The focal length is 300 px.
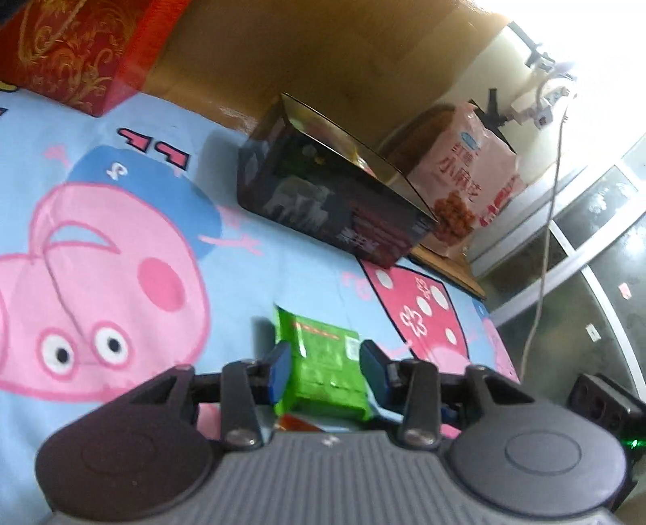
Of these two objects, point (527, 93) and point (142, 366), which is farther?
point (527, 93)

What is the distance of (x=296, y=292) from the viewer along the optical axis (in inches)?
9.13

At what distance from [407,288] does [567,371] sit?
492 mm

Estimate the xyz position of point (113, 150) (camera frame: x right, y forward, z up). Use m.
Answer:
(-0.175, 0.180, 0.103)

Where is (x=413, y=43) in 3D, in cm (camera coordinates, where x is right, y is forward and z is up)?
(11.2, 30.1, 31.4)

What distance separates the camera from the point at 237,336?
0.173 m

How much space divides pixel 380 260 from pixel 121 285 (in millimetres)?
274

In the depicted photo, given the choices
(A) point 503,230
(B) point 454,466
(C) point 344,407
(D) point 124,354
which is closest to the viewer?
(B) point 454,466

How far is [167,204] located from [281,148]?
0.097 m

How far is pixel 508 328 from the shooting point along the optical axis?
24.26 inches

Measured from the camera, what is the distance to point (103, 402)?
0.322ft

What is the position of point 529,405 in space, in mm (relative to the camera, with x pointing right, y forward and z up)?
(55, 64, -35)

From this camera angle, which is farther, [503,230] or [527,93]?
[503,230]

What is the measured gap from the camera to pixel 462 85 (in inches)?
15.12

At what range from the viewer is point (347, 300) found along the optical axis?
27.0cm

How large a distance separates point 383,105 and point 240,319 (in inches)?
14.70

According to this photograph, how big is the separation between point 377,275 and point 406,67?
293 millimetres

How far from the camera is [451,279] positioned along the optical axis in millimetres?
504

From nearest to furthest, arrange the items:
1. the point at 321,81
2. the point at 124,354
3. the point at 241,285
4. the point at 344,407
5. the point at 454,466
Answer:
the point at 454,466, the point at 124,354, the point at 344,407, the point at 241,285, the point at 321,81

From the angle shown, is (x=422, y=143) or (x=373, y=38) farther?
(x=422, y=143)

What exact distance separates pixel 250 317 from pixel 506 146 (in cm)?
55.0

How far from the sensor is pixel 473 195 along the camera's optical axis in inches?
17.93

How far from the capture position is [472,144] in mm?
408
